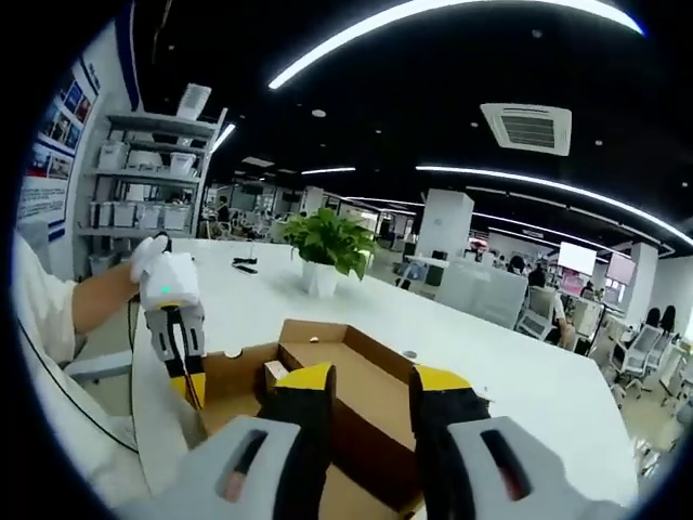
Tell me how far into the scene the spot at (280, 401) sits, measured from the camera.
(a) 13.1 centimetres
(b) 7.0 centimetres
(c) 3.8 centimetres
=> (b)
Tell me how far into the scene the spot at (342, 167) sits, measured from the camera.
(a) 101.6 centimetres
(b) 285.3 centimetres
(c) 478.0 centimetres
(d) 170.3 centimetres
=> (c)
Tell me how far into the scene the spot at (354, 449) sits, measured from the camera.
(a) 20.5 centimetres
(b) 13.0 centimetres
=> (a)
